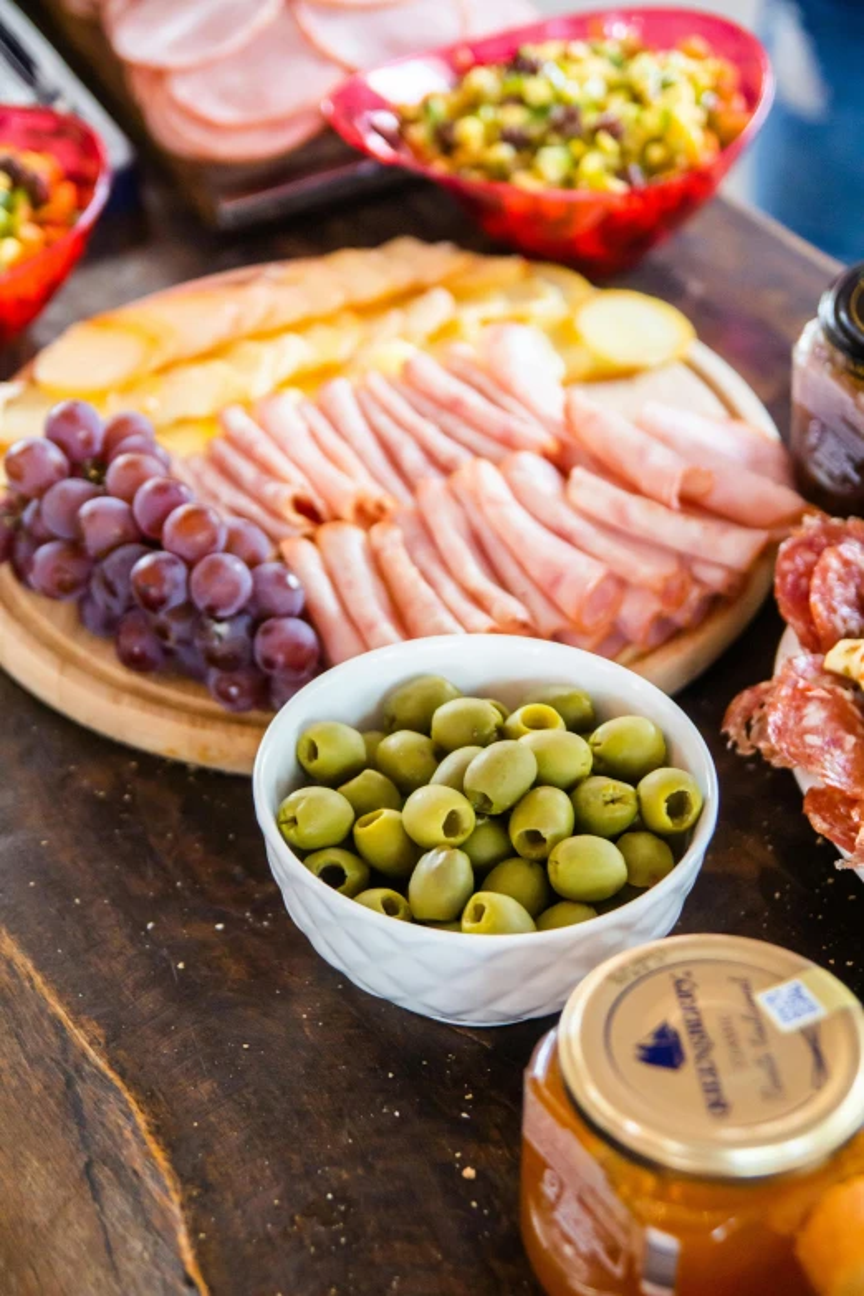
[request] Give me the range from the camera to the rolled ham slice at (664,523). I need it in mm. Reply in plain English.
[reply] The estimated depth of the rolled ham slice at (664,523) from the camera is 626 mm.
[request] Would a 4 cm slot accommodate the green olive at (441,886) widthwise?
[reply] Yes.
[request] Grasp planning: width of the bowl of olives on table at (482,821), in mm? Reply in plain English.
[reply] The bowl of olives on table at (482,821) is roughly 119 mm across.
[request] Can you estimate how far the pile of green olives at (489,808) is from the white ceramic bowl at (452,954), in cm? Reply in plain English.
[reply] As the crow flies, the white ceramic bowl at (452,954) to the pile of green olives at (489,808) is 4.4 cm.
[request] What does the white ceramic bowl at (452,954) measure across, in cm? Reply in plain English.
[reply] Width-wise, the white ceramic bowl at (452,954) comes in at 11.4 cm.
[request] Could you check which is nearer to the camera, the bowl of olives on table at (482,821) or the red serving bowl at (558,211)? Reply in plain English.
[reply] Between the bowl of olives on table at (482,821) and the red serving bowl at (558,211), the one closer to the camera is the bowl of olives on table.
